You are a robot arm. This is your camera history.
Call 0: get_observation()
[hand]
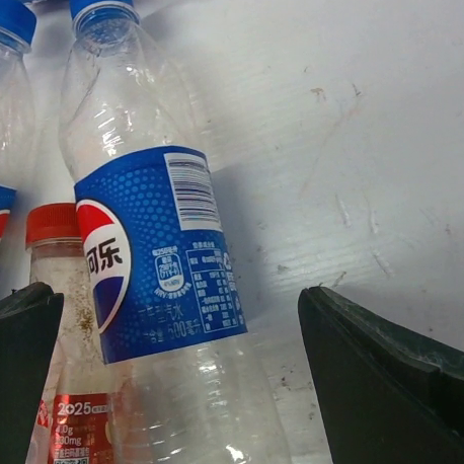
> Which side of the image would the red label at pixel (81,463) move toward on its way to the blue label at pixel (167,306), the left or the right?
Right.
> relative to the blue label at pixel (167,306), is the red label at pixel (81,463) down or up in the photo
Down.
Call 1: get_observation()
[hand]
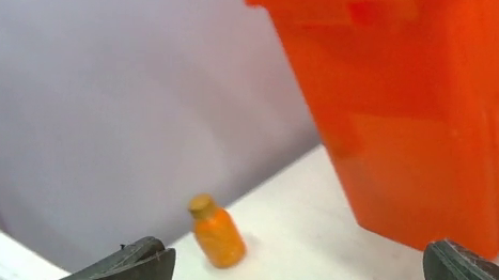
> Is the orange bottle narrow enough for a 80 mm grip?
Yes.
